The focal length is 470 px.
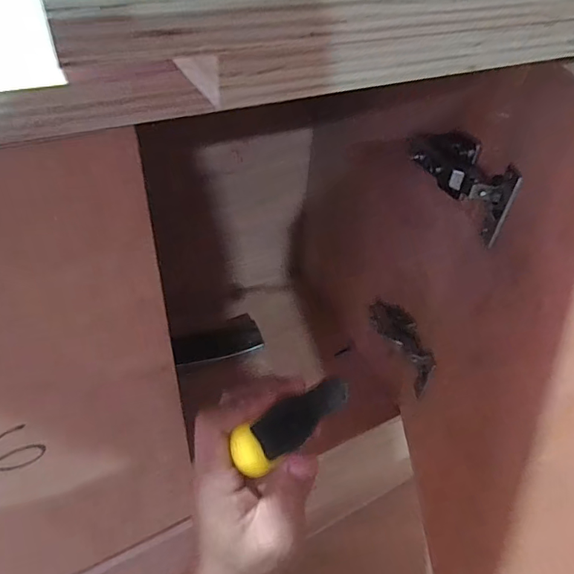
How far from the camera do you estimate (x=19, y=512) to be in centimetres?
32.7

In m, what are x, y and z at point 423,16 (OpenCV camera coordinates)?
(0.051, -0.101, 0.174)

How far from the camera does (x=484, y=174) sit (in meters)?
0.368

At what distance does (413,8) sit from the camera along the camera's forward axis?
0.559ft

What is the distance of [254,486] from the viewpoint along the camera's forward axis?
276 millimetres

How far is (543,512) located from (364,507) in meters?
0.669

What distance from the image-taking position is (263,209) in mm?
655

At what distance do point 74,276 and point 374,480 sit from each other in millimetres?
812

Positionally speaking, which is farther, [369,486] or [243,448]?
[369,486]

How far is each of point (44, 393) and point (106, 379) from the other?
3.3cm

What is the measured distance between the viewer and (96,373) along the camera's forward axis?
0.879ft

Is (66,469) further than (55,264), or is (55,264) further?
(66,469)

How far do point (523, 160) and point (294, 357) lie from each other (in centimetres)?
40.2

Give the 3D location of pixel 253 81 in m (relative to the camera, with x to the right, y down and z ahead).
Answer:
(-0.012, -0.072, 0.164)

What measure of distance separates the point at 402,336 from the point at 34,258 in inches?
15.62

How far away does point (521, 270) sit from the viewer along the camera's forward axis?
1.057 feet

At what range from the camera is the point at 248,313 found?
676 millimetres

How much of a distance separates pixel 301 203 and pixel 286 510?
472mm

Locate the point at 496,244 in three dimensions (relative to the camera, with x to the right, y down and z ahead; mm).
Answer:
(158, -32, 353)

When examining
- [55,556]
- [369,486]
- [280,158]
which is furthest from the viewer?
[369,486]

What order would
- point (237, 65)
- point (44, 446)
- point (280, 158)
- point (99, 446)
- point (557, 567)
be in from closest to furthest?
point (237, 65) → point (557, 567) → point (44, 446) → point (99, 446) → point (280, 158)

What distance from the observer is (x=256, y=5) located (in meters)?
0.146

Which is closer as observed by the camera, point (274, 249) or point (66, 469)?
point (66, 469)
